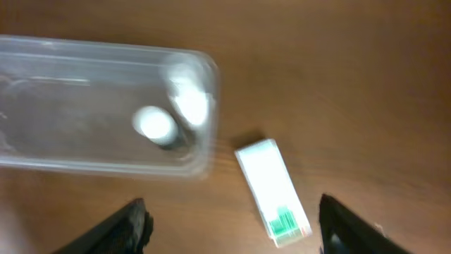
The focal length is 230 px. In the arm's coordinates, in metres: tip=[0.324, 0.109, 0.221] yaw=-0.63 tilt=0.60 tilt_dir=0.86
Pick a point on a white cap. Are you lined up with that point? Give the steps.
White cap: pixel (153, 123)
Going straight down, the gripper lands at: (215, 179)
Offset right in the picture ≈ -0.061 m
Offset up in the picture ≈ 0.058 m
Picture right, in the arm's axes = (cos(yaw), sin(yaw)) = (cos(-0.63), sin(-0.63)) = (0.808, -0.589)
Picture up, in the arm's axes = (-sin(yaw), cos(yaw)) = (0.589, 0.808)
Move = offset right · picture right + offset up · picture up = -0.061 · (0.808, -0.589) + 0.058 · (0.589, 0.808) = (-0.015, 0.083) m
Goal = tip + move = (0.324, 0.109) + (-0.015, 0.083) = (0.309, 0.192) m
Length of the move = √((-0.015)² + 0.083²) = 0.084 m
Lined up (within 0.02 m)? 0.084 ≥ 0.02, so no
